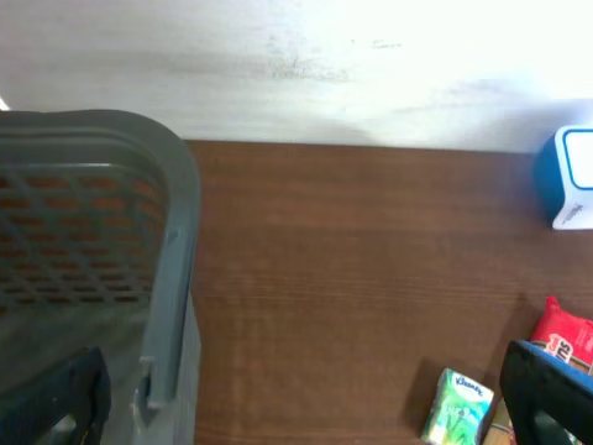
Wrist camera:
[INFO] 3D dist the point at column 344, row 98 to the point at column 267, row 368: 14.3 inches.
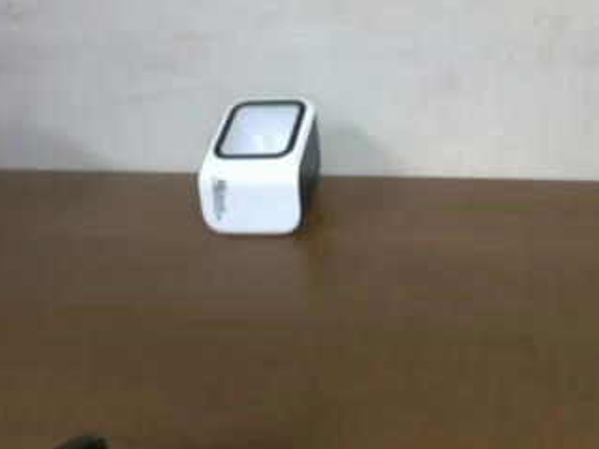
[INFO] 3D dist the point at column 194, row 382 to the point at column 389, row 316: 5.3 inches.
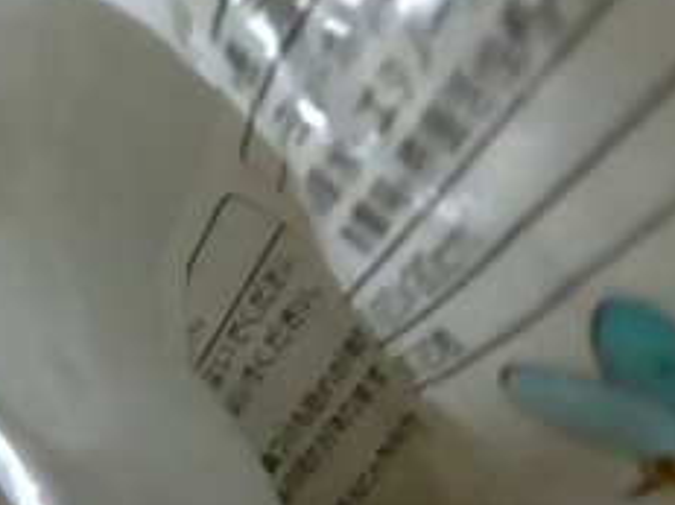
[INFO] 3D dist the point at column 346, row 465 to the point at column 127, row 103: 1.7 inches.
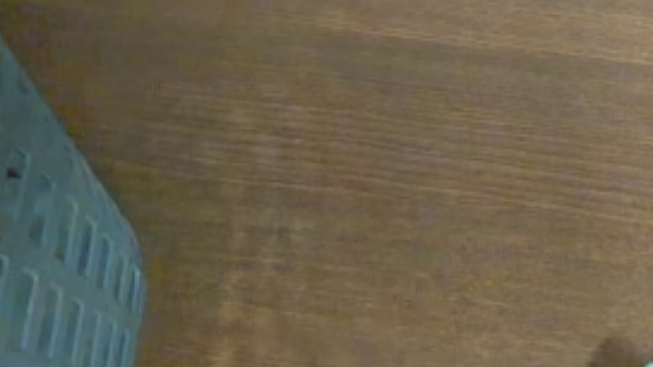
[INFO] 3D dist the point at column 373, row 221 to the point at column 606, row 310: 5.5 inches.
